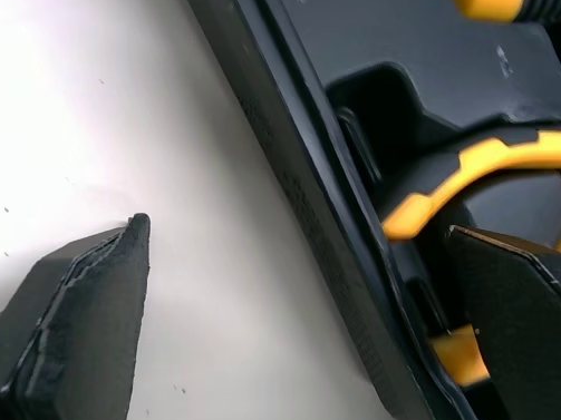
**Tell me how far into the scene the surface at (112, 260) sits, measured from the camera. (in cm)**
7.5

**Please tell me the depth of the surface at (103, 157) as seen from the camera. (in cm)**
9.9

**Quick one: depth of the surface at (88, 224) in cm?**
9.6

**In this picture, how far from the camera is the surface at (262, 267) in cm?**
11.0

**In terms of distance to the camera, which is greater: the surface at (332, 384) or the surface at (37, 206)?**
surface at (332, 384)

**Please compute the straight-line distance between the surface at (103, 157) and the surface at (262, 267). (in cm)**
4.6

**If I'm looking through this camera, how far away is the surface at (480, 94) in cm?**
11.1

